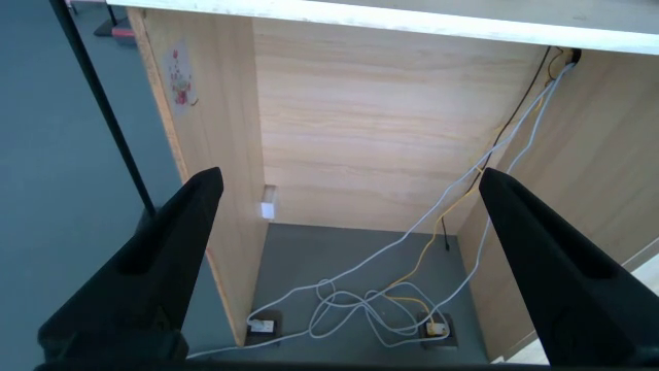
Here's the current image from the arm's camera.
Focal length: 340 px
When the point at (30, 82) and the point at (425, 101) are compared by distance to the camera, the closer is the point at (425, 101).
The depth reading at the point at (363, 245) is 1.286 m.
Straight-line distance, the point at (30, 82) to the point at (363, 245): 1.776 m.
